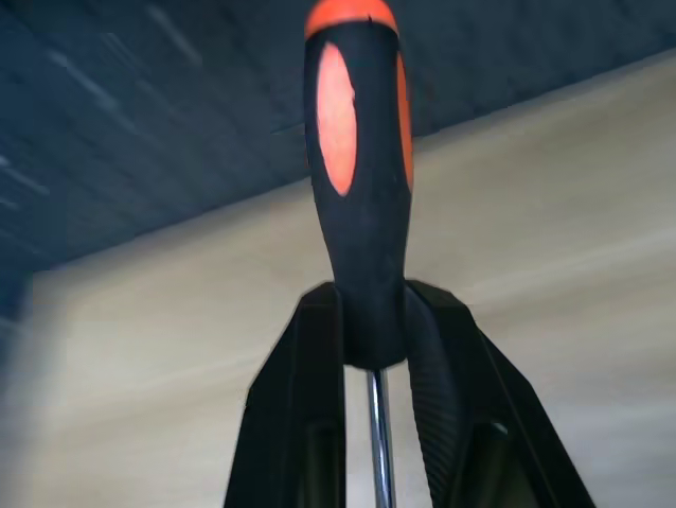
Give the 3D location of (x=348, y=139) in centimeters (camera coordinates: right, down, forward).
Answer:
(0.2, -2.3, 8.2)

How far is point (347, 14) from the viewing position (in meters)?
0.08

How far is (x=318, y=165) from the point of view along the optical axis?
0.286ft

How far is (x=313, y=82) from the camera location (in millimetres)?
84

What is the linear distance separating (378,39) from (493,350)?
6.2cm

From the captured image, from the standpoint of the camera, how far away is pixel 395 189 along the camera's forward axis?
0.08m

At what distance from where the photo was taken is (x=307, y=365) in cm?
6.7

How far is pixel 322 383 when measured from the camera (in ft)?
0.21

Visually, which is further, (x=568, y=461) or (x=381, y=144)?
(x=381, y=144)

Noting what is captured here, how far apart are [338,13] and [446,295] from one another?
59mm

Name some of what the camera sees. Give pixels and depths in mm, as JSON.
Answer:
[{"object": "handle", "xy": [357, 179], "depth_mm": 84}]

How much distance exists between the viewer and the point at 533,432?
6.1 centimetres

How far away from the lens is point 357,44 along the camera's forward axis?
80mm

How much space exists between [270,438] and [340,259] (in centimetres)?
4.1

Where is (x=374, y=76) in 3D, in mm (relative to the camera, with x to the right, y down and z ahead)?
(7, -34, 81)

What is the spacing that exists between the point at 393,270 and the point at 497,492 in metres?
0.04
